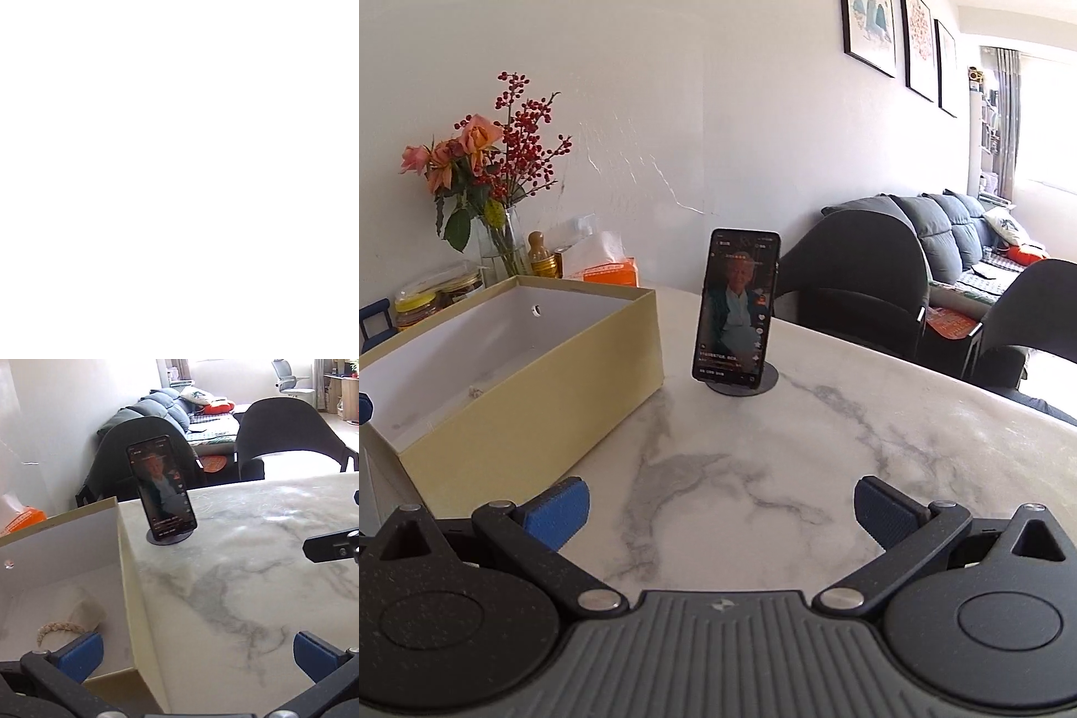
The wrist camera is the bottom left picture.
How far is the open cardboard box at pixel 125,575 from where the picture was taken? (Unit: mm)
273
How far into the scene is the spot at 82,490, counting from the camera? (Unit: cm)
114.1
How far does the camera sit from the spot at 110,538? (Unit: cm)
46.5
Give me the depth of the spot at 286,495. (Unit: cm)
56.7
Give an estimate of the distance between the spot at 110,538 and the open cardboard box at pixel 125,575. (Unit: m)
0.205
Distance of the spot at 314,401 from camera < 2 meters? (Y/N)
N
